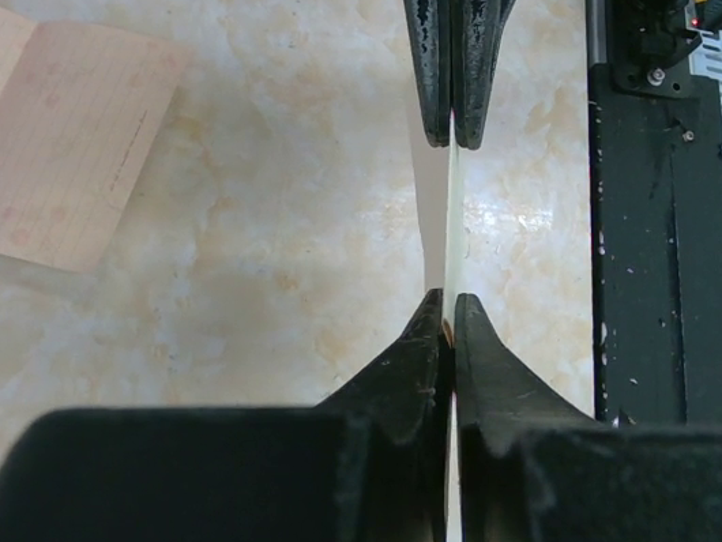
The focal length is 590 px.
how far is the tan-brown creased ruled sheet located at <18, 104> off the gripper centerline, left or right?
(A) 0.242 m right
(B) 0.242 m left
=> (B) 0.242 m left
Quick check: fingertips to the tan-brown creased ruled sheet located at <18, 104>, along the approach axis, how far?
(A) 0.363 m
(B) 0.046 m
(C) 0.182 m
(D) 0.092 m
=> (C) 0.182 m
